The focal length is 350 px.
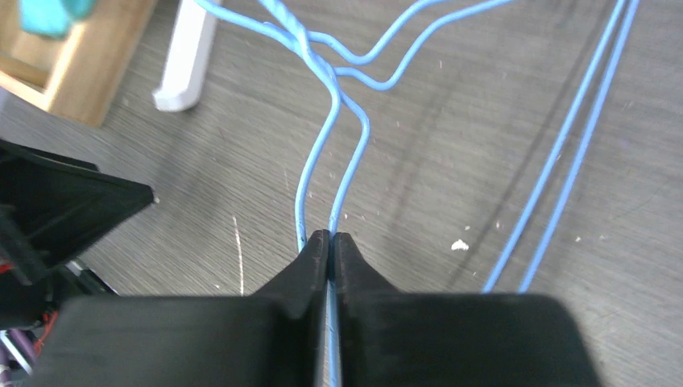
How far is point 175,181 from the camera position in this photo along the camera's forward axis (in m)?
0.33

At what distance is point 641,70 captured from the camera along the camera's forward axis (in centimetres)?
20.8

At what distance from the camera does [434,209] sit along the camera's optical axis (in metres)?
0.24

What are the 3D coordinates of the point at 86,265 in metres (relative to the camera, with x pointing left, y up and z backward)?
(0.259, -0.070, -0.356)

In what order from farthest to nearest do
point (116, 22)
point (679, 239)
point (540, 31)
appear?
point (116, 22)
point (540, 31)
point (679, 239)

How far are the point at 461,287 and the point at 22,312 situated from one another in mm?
386

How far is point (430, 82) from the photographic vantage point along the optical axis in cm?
25.4

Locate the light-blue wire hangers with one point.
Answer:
(322, 65)

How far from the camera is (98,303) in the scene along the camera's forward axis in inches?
1.36

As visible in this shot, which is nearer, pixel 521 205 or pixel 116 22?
pixel 521 205

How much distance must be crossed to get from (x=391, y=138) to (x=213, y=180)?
0.16 metres

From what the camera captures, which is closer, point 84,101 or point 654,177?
point 654,177

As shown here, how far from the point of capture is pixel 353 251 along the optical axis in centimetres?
11.5

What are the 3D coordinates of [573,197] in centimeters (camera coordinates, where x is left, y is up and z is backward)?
(-14.4, 0.0, -21.1)

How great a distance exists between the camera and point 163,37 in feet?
1.20

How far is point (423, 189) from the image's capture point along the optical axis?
24.5 cm

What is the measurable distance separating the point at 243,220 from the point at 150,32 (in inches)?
9.71

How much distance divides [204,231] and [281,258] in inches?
3.20
